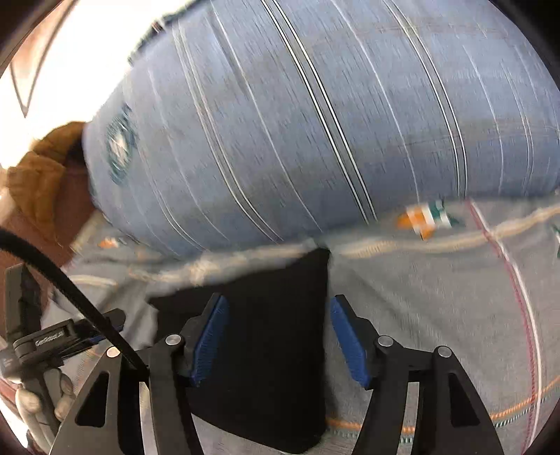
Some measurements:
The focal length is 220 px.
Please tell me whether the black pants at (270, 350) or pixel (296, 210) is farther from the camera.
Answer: Pixel (296, 210).
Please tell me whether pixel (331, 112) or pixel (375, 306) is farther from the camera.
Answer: Pixel (331, 112).
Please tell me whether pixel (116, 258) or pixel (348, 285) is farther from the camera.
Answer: Pixel (116, 258).
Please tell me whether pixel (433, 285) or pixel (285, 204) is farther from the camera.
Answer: Pixel (285, 204).
